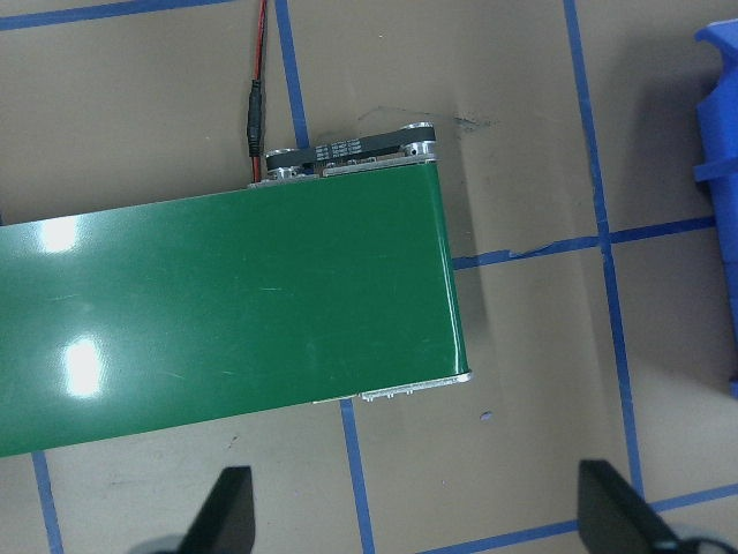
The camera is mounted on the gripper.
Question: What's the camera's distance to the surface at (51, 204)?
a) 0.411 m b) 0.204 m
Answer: a)

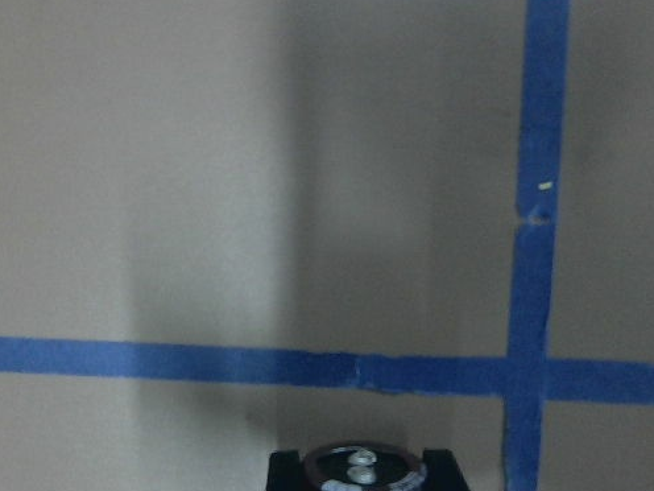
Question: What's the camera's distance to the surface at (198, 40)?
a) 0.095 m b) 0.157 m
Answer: b)

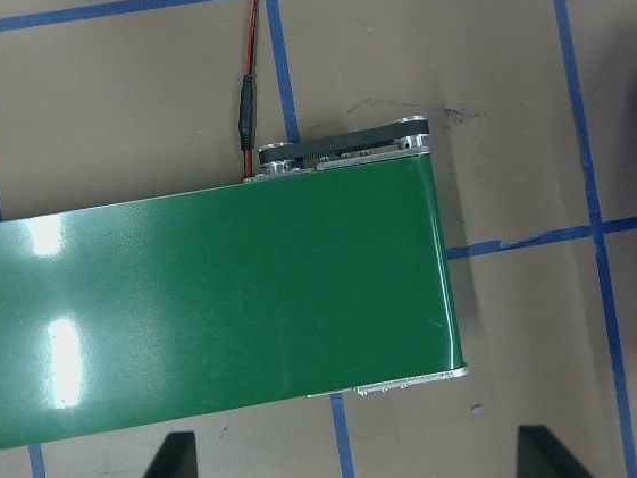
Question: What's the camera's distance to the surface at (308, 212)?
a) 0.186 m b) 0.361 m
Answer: b)

